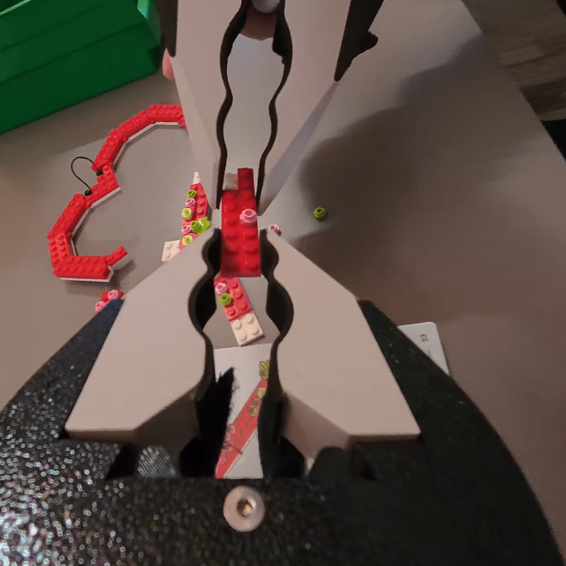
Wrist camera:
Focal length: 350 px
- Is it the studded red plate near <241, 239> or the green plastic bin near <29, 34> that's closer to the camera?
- the studded red plate
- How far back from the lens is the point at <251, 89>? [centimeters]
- 30.4 centimeters
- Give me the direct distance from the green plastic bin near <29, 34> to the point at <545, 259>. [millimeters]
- 440 millimeters
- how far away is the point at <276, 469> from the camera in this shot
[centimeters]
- 17.1 centimeters
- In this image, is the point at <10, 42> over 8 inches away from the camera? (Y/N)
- Y
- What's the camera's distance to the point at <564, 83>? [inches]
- 45.6 inches
